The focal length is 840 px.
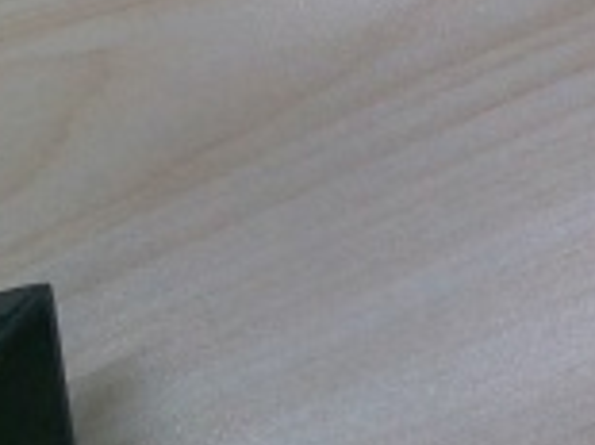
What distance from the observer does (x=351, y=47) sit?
125mm

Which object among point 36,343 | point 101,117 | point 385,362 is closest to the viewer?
point 36,343

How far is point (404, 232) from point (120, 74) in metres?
0.05

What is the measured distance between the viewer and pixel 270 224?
11.1 cm

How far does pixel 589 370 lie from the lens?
9.7 centimetres

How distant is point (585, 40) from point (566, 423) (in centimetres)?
6.0

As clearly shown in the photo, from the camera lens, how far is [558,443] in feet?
0.31

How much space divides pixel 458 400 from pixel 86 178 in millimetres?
59

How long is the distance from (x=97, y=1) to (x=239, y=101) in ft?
0.10

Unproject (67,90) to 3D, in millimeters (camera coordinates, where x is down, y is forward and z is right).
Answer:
(-19, 126, -33)

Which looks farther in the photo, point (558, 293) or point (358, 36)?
point (358, 36)

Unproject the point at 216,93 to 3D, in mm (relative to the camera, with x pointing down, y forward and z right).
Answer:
(-18, 123, -11)

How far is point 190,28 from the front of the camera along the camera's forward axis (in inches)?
5.10

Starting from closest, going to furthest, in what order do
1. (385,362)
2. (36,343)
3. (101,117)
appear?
1. (36,343)
2. (385,362)
3. (101,117)

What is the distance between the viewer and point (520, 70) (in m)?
0.12

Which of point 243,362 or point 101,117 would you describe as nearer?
point 243,362

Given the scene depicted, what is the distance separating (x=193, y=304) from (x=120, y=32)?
0.155ft

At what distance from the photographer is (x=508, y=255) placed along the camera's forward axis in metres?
0.11

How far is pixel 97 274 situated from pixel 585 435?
0.06 metres

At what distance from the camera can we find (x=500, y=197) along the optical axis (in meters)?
0.11

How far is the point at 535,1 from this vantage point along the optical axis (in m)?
0.13

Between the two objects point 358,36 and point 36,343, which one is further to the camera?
point 358,36

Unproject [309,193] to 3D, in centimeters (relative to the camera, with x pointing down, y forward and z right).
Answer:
(-0.4, 11.3, 0.2)
